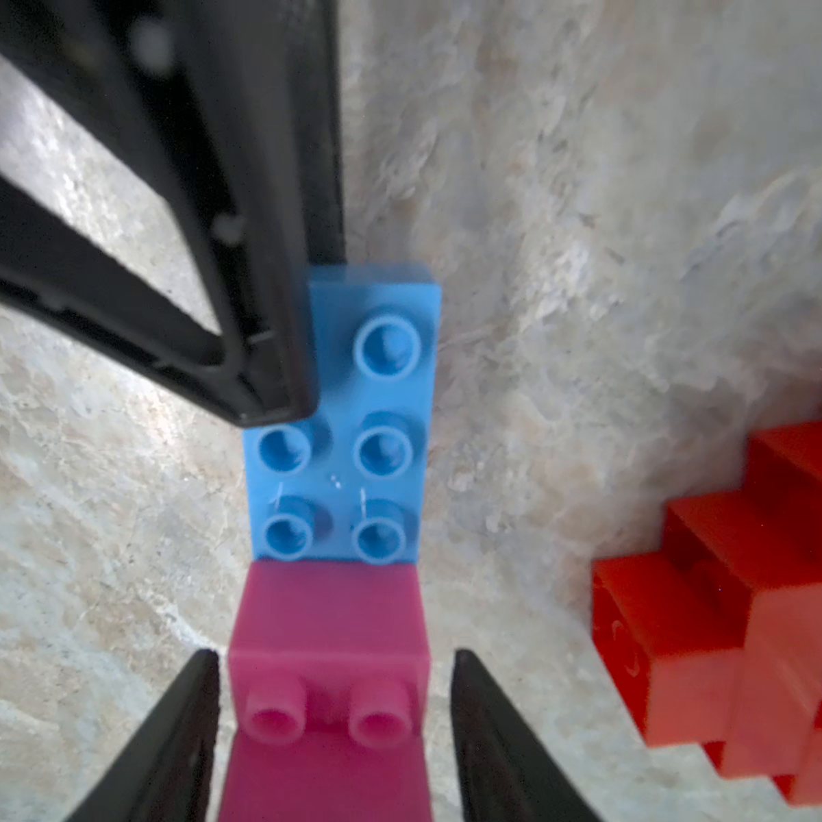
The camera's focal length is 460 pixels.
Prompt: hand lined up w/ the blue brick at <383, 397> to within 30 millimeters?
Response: No

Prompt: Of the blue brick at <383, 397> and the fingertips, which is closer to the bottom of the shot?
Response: The fingertips

